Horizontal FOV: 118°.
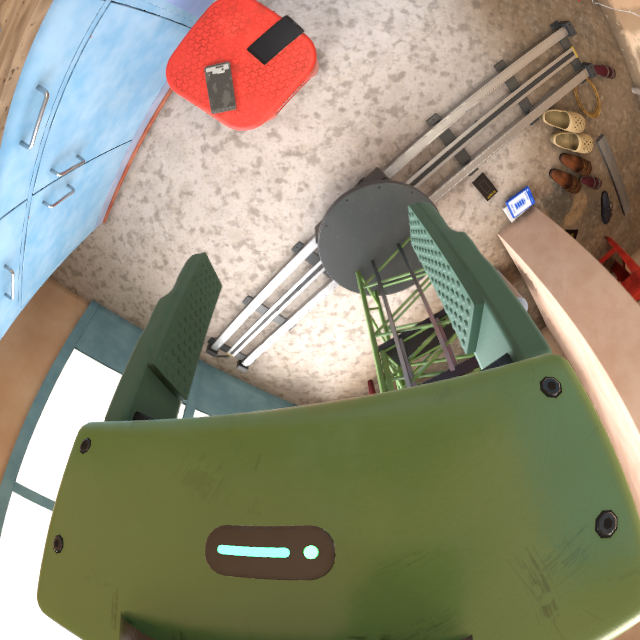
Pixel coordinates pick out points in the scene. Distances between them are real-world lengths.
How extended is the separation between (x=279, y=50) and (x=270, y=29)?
0.200 ft

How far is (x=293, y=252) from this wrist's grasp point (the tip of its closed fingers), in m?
1.322

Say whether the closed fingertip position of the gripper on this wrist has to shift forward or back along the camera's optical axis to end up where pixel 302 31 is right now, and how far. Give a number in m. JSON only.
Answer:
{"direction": "forward", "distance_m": 0.349}

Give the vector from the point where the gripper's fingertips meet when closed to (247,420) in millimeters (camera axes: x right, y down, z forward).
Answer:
(-7, 53, -91)

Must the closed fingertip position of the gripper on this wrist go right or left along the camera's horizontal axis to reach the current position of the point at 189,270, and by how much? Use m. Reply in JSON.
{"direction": "left", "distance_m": 0.052}

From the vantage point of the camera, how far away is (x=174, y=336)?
10.2 cm

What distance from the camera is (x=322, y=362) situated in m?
1.981

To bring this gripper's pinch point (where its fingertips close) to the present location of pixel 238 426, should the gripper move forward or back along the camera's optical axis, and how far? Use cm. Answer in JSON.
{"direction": "back", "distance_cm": 9.1}

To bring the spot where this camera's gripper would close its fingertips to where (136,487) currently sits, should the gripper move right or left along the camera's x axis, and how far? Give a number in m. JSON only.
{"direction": "left", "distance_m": 0.028}

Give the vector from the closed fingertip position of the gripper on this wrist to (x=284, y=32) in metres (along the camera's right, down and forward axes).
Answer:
(-0.075, -0.621, 0.349)

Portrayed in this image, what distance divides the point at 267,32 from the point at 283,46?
0.178ft

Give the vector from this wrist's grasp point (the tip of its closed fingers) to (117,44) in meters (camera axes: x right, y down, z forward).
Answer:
(-0.439, -0.569, 0.239)

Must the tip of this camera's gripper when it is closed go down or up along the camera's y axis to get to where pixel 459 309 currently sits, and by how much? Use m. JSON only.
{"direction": "down", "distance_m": 0.032}

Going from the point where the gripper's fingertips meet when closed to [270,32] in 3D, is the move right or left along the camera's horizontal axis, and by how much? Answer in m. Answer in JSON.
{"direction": "left", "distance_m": 0.108}

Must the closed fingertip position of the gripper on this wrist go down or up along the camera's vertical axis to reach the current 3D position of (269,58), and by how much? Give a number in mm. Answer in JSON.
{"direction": "up", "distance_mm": 572}

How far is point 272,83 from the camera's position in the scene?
0.582 meters

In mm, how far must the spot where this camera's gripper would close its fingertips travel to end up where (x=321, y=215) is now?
1237

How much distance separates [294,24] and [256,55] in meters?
0.117

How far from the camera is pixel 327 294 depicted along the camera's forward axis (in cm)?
155.7

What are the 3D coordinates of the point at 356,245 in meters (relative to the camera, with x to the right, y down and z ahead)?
(0.135, -0.276, 1.124)
